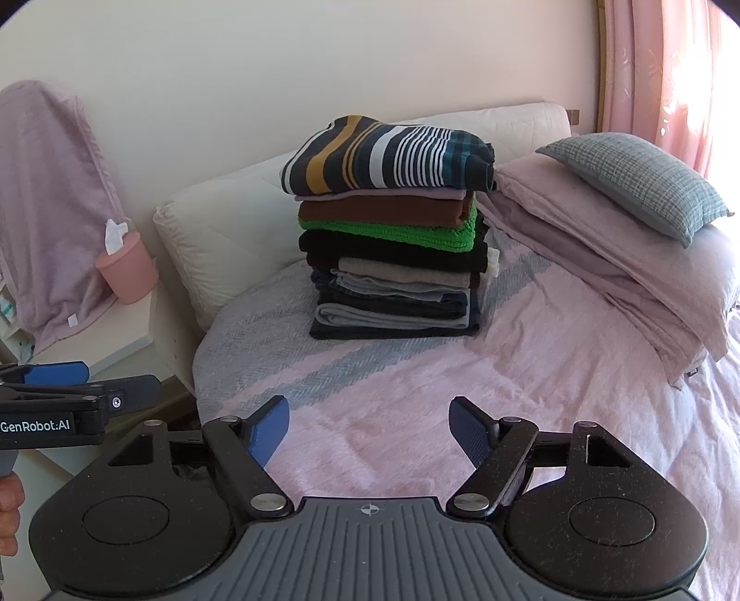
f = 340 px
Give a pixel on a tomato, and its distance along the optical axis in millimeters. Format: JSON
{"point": null, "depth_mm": null}
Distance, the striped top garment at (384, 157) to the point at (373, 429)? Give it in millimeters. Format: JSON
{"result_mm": 387}
